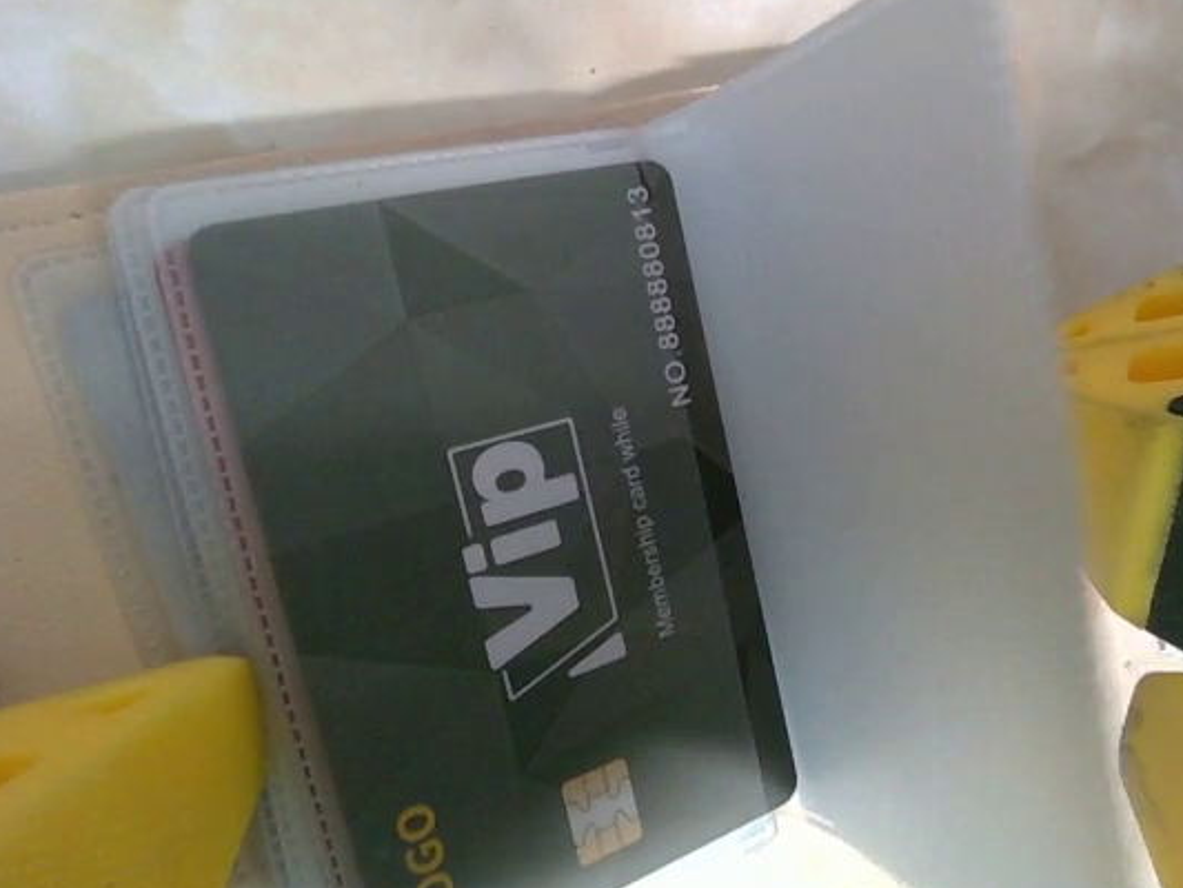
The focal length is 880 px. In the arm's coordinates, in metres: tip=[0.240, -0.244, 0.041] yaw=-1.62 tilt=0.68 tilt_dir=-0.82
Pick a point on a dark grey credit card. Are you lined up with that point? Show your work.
Dark grey credit card: at (482, 587)
Where the gripper would land if lowered vertically: (615, 662)
Gap right in the image ≈ -0.018 m
Gap up in the image ≈ 0.011 m
Image right, in the arm's axes = (cos(yaw), sin(yaw)) = (cos(-1.62), sin(-1.62)) = (-0.049, -0.999)
Image up, in the arm's axes = (-sin(yaw), cos(yaw)) = (0.999, -0.049)
Move = gap right * image right + gap up * image up = -0.018 * (-0.049, -0.999) + 0.011 * (0.999, -0.049) = (0.012, 0.017) m
Goal = tip + move = (0.240, -0.244) + (0.012, 0.017) = (0.252, -0.227) m
Length of the move = sqrt(0.012^2 + 0.017^2) = 0.021 m
Lined up (within 0.02 m)? 0.021 >= 0.02, so no
